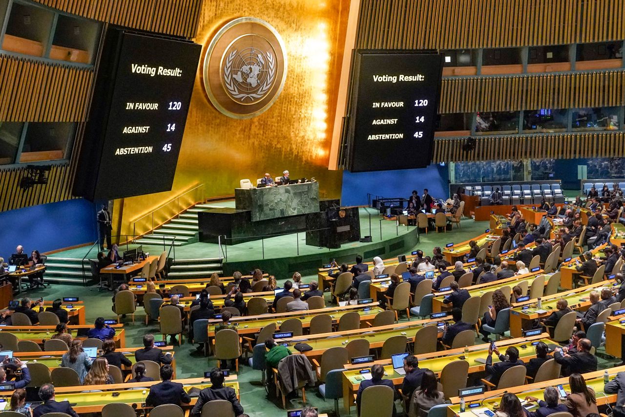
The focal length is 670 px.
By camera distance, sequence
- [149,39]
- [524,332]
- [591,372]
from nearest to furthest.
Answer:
[591,372] → [524,332] → [149,39]

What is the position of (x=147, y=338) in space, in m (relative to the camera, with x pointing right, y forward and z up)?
(-2.27, 9.20, -1.78)

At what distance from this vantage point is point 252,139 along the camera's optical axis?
23750 millimetres

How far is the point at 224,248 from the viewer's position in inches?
783

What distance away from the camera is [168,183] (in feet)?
57.6

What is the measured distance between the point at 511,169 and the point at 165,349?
24.1m

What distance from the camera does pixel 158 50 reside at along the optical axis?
50.3 ft

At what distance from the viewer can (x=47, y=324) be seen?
11.9 meters

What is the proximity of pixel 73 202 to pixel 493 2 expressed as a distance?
50.6ft

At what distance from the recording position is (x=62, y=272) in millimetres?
18453

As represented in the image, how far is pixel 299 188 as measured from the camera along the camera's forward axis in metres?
20.8

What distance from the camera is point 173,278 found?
56.9 feet

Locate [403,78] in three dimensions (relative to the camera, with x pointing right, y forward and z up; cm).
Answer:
(269, 1980, 384)

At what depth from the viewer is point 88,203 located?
21141mm

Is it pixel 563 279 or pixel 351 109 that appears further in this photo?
pixel 351 109

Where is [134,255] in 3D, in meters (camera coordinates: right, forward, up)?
(-4.57, 17.14, -1.21)

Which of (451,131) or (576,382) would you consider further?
(451,131)

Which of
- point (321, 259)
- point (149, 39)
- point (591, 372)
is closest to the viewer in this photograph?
point (591, 372)

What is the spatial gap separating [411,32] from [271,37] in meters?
4.73

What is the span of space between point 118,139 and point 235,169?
8360mm

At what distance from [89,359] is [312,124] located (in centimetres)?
1685

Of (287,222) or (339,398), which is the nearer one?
(339,398)

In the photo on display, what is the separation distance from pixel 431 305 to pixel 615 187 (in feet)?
58.4
